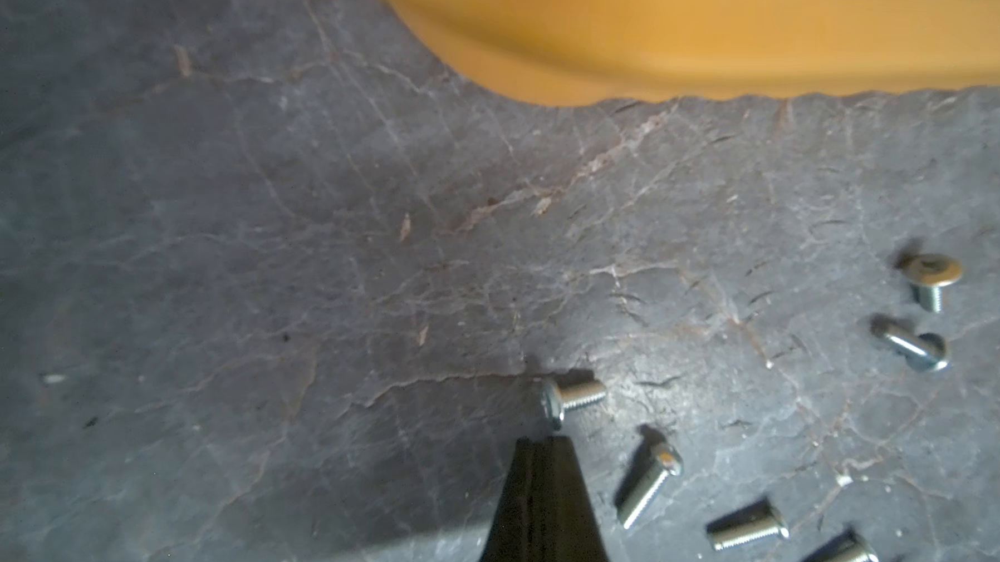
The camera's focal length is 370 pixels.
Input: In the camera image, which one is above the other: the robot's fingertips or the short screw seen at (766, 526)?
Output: the robot's fingertips
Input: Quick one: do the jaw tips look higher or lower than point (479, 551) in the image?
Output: higher
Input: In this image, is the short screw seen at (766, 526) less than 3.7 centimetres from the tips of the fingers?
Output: no
